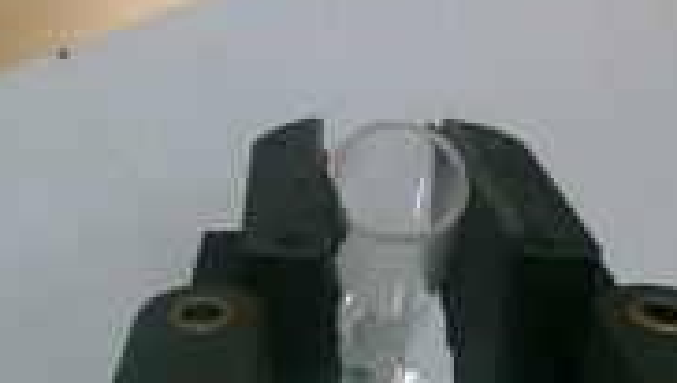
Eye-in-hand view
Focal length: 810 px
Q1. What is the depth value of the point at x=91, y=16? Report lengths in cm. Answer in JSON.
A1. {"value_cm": 37.0}

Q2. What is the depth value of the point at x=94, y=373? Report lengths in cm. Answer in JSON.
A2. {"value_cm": 23.9}

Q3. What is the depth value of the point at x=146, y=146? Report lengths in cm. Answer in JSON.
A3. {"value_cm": 29.6}

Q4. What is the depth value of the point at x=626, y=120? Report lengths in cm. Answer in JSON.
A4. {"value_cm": 30.6}

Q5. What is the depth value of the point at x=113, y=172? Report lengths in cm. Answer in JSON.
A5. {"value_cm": 28.8}

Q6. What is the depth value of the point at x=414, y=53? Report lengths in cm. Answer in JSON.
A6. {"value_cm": 32.8}

